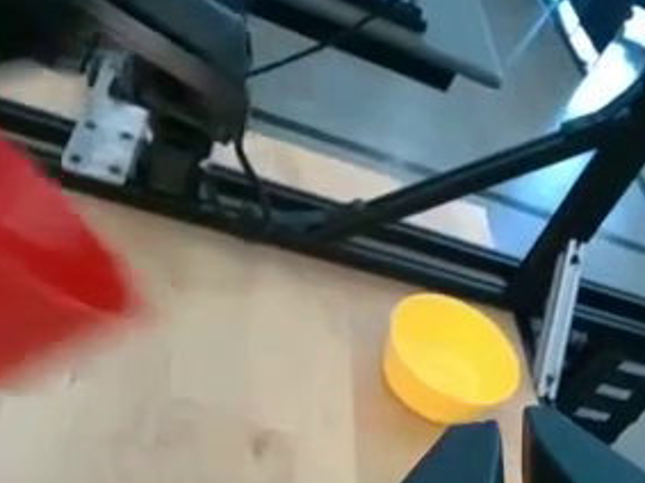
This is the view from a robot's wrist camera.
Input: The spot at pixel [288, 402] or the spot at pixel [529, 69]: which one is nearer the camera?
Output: The spot at pixel [288, 402]
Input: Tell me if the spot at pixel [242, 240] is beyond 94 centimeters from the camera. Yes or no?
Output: No
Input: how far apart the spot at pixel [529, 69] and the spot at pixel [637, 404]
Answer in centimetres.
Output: Approximately 362.9 centimeters
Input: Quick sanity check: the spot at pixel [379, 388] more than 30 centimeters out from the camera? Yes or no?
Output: Yes
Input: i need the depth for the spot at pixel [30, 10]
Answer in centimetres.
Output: Approximately 26.3 centimeters
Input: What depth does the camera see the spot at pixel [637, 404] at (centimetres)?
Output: Approximately 81.6 centimeters
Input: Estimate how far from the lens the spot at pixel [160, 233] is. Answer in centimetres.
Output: Approximately 65.3 centimeters
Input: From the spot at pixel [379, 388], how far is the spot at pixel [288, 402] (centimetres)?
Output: Approximately 8.4 centimeters
